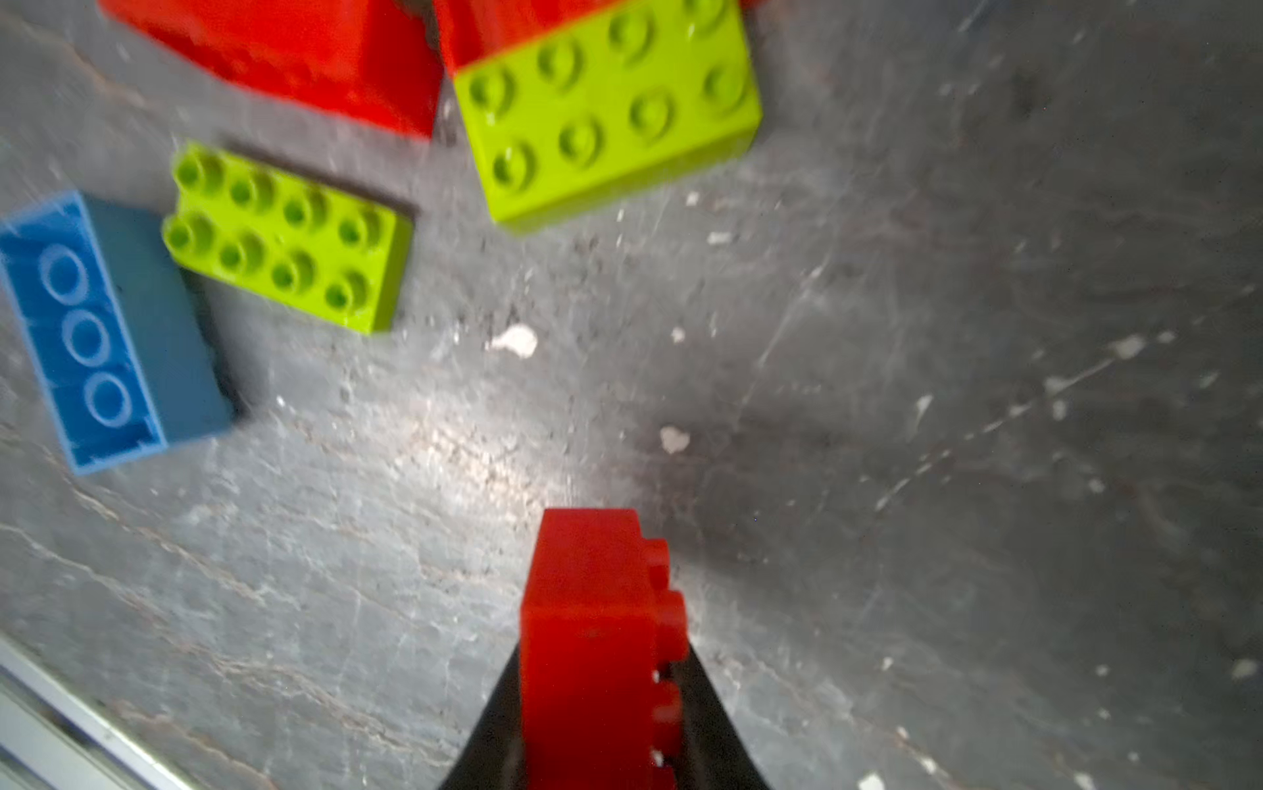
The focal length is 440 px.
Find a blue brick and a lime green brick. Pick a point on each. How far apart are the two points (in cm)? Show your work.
Blue brick: pixel (99, 294), depth ~ 12.0 cm
Lime green brick: pixel (300, 242), depth ~ 12.0 cm
Offset across the image ~ 5.6 cm
Depth offset = 12.0 - 12.0 = 0.0 cm
Straight-line distance = sqrt(offset across the image**2 + depth offset**2) = sqrt(5.6**2 + 0.0**2) = 5.6 cm
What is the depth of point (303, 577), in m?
0.144
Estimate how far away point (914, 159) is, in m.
0.109
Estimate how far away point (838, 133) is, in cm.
11.0
